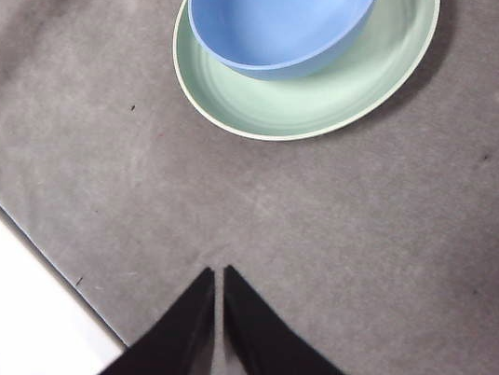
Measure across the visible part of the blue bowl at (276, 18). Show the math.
Physical span ≈ 12.2 cm
Opposite edges: (190, 18), (366, 18)
Span in pixels = 366 - 190 = 176 px
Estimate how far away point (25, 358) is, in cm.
34.7
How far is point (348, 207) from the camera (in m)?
0.287
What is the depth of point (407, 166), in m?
0.281
